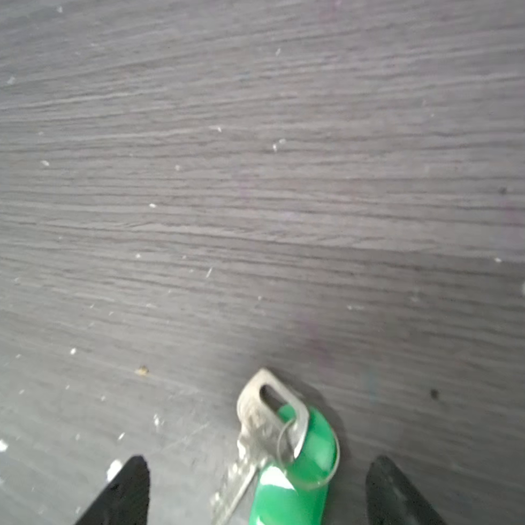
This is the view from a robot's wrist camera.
Question: Check whether the end effector's approach axis comes within 11 millimeters of the green plastic tag. Return a boolean.
Answer: False

Question: What's the depth of the green plastic tag in this frame? Give it in millimetres.
Answer: Maybe 109 millimeters.

